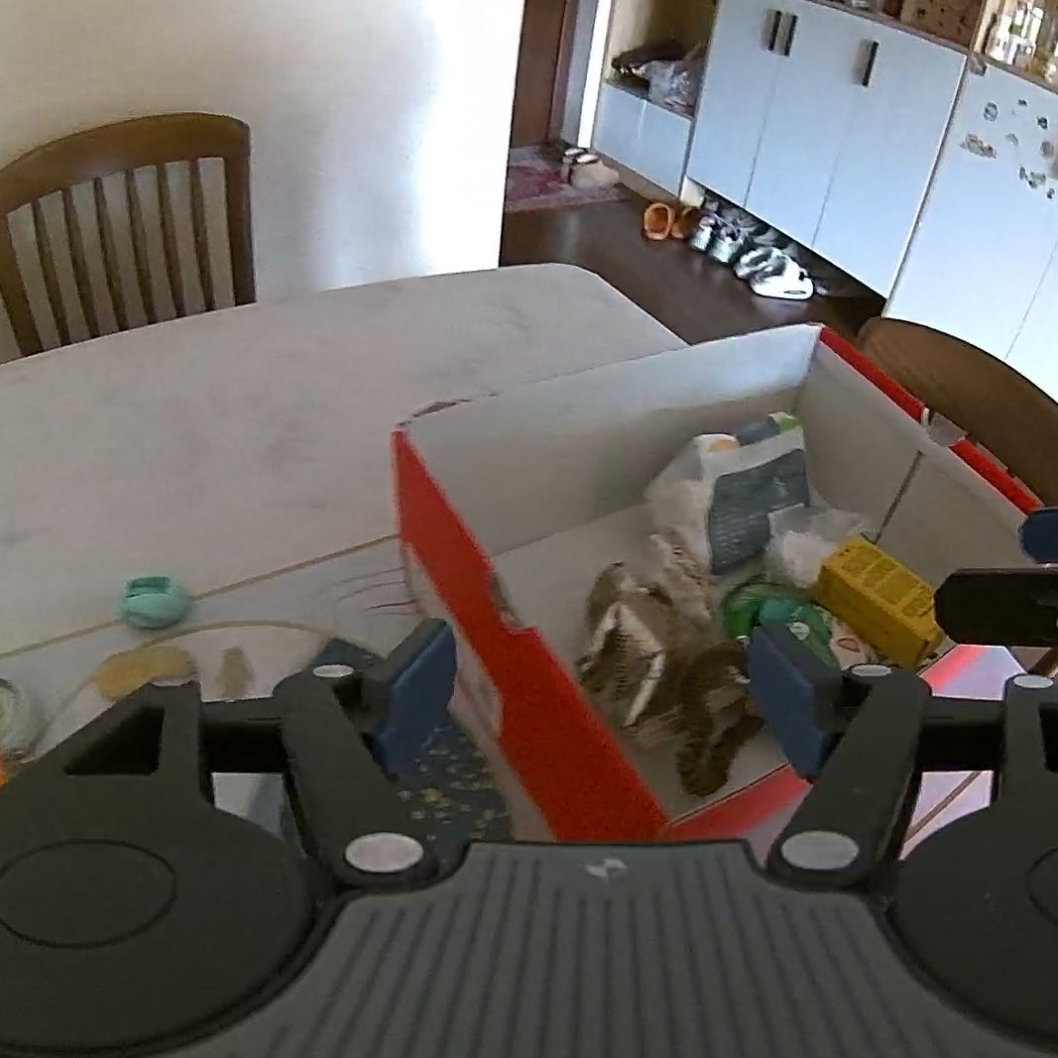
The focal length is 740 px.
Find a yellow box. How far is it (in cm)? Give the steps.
Location: (861, 585)
Endpoints: (856, 632), (909, 570)
Apparent size = √((909 - 856)² + (632 - 570)²) = 82 px
Actual size ≈ 4.1 cm
Depth = focal length × actual size / apparent size = 740 × 4.1 / 82 = 37.0 cm
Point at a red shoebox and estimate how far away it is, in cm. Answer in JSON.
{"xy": [520, 491], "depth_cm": 39.3}
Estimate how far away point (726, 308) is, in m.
2.299
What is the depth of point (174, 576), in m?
0.362
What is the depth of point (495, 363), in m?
0.557
